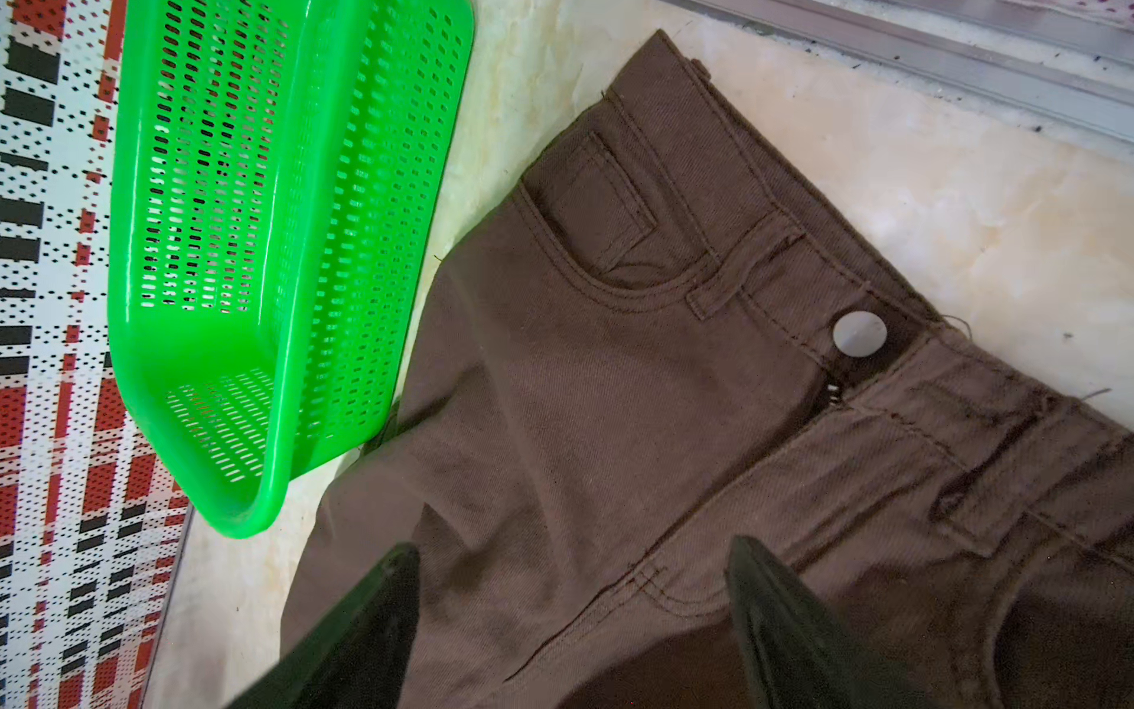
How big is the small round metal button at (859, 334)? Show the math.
Actual size ~ 1.8 cm
Edge pixels: (859, 311), (859, 357)
Size in the image = 357 - 311 = 46 px
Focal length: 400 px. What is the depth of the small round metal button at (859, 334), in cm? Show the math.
Distance = focal length * actual size / size in the image = 400 * 1.8 / 46 = 15.7 cm
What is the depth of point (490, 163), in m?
0.261
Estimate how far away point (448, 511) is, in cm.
25.3
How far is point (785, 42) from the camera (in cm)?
18.3
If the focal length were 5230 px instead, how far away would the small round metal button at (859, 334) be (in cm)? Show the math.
Distance = focal length * actual size / size in the image = 5230 * 1.8 / 46 = 204.7 cm
